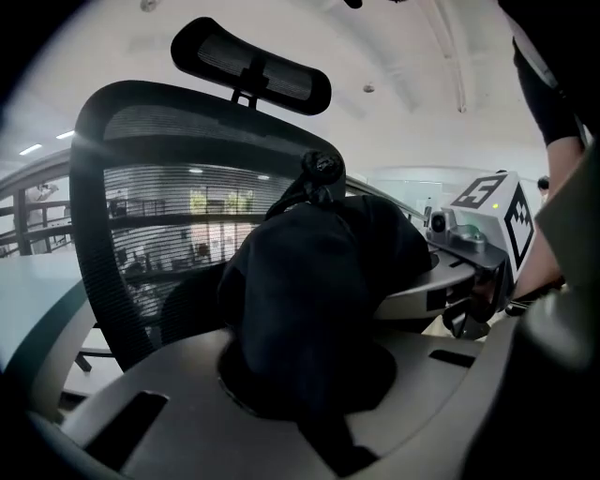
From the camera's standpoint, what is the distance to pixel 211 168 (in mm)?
350

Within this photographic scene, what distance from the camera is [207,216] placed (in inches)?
15.04

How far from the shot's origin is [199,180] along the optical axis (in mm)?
342

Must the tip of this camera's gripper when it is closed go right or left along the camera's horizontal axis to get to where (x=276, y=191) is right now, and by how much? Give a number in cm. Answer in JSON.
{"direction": "left", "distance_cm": 9.9}

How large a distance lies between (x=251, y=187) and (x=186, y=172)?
206 mm

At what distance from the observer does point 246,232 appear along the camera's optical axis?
0.469 m

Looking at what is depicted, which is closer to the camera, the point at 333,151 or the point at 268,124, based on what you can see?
the point at 268,124

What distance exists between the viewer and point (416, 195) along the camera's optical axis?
3636mm

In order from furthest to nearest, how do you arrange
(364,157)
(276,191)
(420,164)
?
(364,157)
(420,164)
(276,191)

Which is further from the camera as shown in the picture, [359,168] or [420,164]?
[359,168]

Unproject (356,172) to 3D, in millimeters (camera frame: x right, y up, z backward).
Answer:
(1799, 2184, -4136)

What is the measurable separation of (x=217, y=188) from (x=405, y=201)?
17.358 feet

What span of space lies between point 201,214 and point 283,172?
31.2 cm

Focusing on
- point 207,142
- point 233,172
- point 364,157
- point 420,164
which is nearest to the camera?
point 207,142

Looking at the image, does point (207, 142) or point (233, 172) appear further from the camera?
point (233, 172)

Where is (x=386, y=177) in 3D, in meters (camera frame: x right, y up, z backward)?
(2.822, 2.074, -4.017)

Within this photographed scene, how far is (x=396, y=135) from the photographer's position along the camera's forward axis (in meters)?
2.540

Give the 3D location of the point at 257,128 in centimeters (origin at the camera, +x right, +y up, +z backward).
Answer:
(-8.8, 22.7, -23.6)

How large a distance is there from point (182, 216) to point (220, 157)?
0.203 m

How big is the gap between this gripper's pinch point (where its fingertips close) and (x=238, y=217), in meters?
0.416

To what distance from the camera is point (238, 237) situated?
0.456 m

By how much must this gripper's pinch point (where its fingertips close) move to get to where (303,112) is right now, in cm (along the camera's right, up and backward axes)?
(-0.2, 37.2, -16.9)

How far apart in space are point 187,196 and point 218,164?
0.130 m

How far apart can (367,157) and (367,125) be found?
870 millimetres

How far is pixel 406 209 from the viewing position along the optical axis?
123.7 cm

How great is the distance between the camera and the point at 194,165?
319 mm
